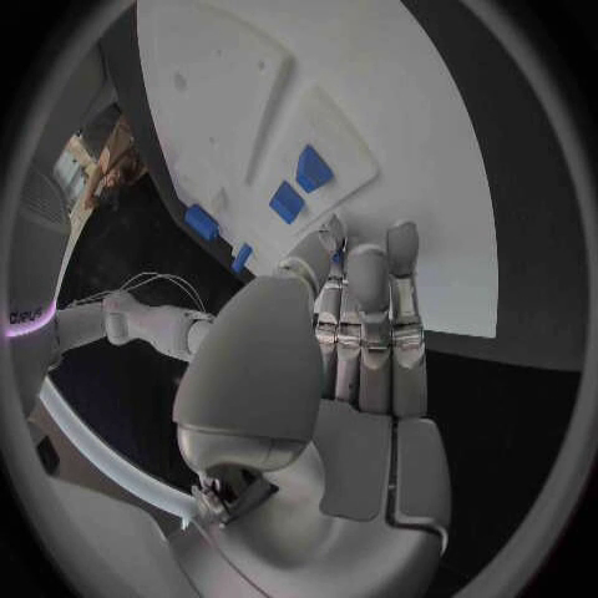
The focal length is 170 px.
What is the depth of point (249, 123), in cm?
8.4
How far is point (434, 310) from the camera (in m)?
0.140
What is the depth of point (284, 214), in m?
0.119
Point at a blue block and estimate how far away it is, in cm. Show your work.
Position in the image: (312, 171)
Edges: (299, 158), (323, 185)
Size in the image = √((323 - 299)² + (185 - 158)²) = 36 px
Physical size ≈ 1.8 cm
Distance from the camera = focal length × physical size / size in the image = 170 × 1.8 / 36 = 8.5 cm
